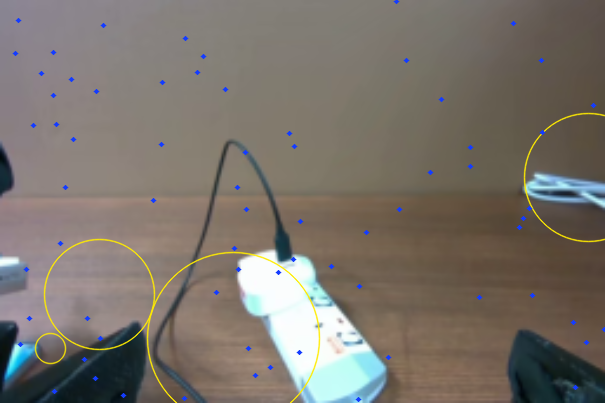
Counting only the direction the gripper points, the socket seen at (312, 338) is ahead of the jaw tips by 16.7 cm.
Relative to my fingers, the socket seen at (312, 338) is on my left.
